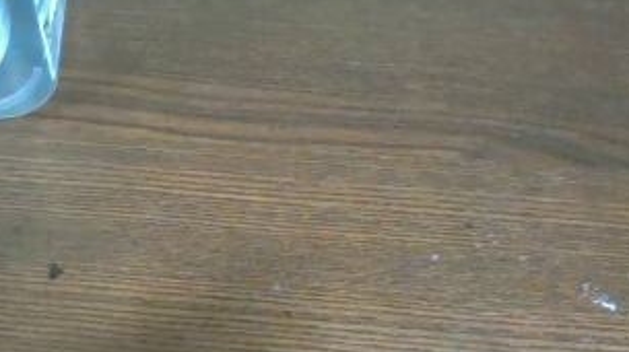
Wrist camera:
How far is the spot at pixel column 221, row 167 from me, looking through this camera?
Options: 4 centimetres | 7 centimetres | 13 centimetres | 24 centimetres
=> 24 centimetres
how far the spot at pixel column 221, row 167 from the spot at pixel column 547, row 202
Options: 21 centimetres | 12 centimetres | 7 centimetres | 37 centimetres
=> 12 centimetres
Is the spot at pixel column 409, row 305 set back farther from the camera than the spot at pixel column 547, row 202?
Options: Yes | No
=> No
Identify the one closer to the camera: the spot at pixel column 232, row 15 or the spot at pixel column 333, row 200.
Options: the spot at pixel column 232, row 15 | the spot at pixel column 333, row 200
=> the spot at pixel column 333, row 200
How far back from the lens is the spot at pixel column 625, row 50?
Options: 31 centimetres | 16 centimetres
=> 31 centimetres
